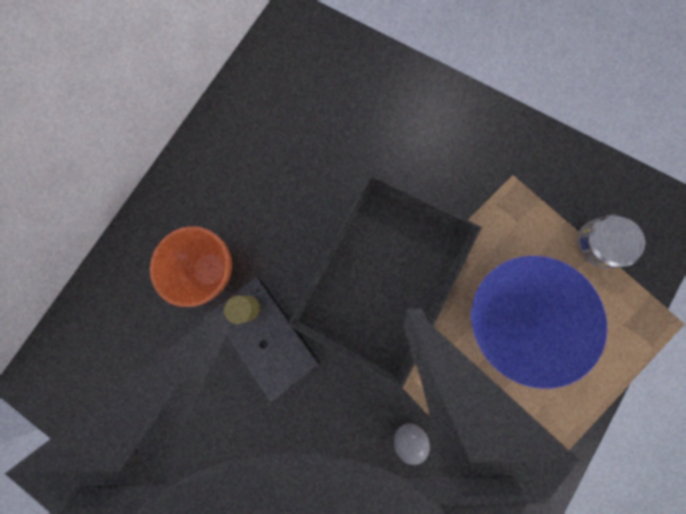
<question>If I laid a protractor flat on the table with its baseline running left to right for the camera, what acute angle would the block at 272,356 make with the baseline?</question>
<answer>52°</answer>
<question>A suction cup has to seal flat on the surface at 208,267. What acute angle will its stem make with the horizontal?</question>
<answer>90°</answer>
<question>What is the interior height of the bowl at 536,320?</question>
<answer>2.9 in</answer>
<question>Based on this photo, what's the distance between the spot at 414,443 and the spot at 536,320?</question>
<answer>11.1 in</answer>
